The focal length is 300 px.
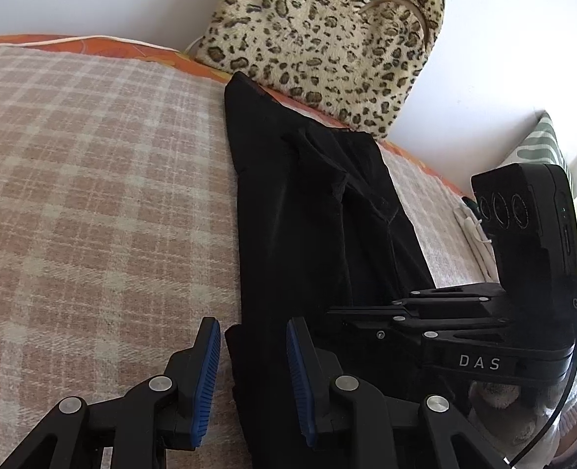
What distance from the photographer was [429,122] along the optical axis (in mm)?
640

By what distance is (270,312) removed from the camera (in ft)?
0.543

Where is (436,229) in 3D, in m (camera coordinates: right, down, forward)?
(0.218, -0.009, 0.407)

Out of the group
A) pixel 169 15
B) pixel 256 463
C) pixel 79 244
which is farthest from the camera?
pixel 169 15

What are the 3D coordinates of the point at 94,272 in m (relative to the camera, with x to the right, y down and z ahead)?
(-0.099, 0.019, 0.132)

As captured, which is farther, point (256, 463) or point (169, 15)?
point (169, 15)

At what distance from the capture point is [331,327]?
6.57 inches

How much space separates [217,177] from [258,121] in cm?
10.2

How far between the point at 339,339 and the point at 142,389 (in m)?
0.121

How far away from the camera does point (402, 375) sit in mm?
176

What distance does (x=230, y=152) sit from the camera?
0.843 feet

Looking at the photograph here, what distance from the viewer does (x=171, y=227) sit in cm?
17.7

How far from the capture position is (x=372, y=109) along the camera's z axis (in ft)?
1.572

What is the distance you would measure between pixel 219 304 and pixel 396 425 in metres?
0.119

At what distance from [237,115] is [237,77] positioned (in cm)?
7.3

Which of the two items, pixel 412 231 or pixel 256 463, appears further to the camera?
pixel 412 231

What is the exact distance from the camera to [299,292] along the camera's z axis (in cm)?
18.4

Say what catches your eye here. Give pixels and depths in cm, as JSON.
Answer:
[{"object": "black garment", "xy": [309, 236], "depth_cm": 21.5}, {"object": "leopard-print cushion", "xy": [323, 24], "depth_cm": 38.4}, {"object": "plaid bed cover", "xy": [52, 197], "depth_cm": 14.2}]
